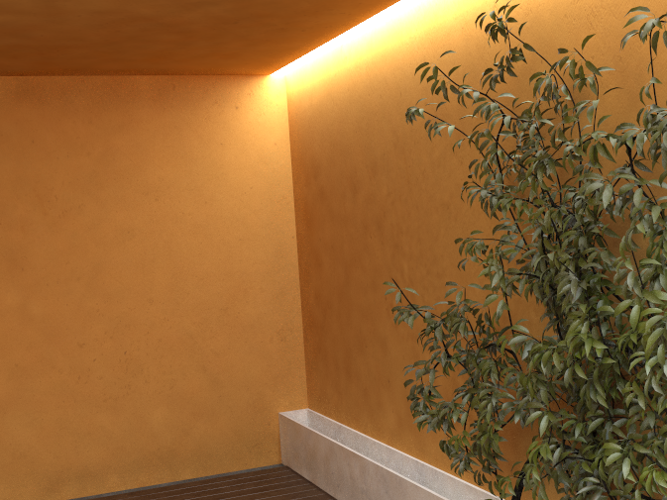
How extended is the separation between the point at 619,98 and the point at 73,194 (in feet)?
13.1

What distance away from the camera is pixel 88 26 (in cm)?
478

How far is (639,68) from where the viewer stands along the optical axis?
336cm

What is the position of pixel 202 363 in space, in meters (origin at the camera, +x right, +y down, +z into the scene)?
(-0.98, 0.85, 6.54)

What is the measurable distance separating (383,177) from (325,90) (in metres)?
1.03

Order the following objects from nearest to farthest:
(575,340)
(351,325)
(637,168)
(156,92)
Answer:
(575,340)
(637,168)
(351,325)
(156,92)

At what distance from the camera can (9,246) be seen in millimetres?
5996

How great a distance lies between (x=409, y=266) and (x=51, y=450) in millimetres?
2934

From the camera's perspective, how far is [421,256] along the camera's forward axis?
16.4ft

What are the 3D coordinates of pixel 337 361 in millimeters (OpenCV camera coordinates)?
(27, 800, 6258)

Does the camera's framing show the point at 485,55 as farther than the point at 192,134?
No

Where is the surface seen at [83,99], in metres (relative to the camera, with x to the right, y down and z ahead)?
(-1.77, -1.07, 6.20)

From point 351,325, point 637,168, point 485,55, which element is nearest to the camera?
point 637,168

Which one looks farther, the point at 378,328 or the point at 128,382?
the point at 128,382

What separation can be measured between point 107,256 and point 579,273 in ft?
13.0

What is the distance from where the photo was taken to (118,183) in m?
6.29

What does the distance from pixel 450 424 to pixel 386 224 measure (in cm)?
170

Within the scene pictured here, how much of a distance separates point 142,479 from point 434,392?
308 cm

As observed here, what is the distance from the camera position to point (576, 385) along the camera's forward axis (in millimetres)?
3530

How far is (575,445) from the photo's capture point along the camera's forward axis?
3.59 meters

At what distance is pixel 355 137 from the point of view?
571 cm

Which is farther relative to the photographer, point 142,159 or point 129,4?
point 142,159

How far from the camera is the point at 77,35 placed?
4.97 meters
